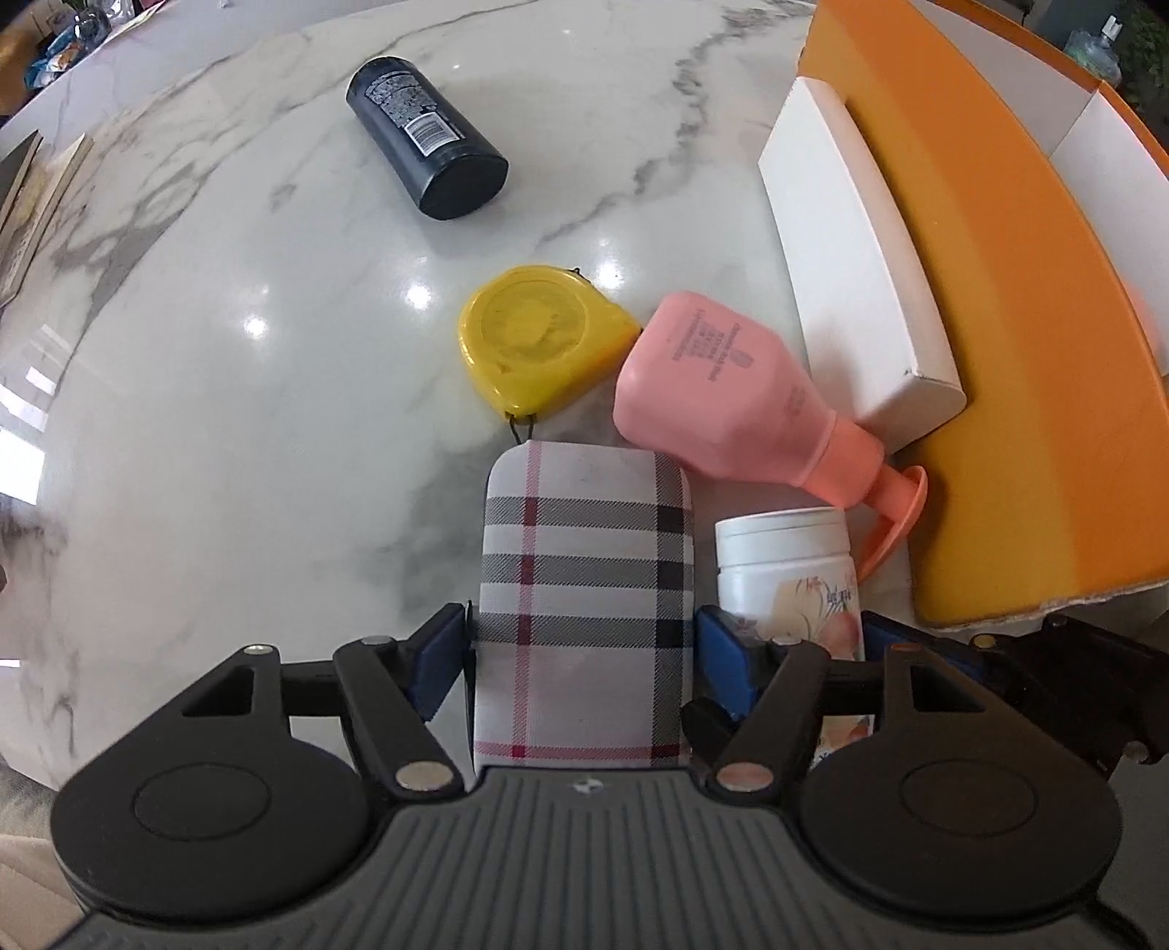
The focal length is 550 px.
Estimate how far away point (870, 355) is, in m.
0.144
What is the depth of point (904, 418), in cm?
14.4
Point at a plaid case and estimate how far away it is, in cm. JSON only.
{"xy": [586, 595], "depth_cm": 13.2}
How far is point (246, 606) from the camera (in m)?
0.160
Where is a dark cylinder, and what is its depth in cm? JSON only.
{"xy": [448, 169], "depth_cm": 18.3}
